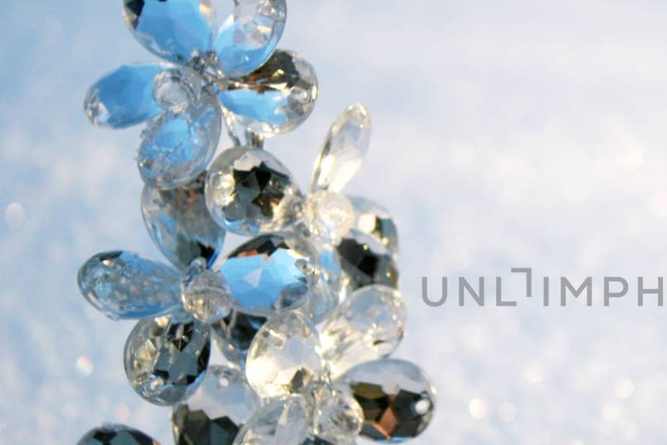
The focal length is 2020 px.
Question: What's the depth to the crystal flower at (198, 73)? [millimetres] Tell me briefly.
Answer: Looking through the camera, the crystal flower at (198, 73) is about 279 mm away.

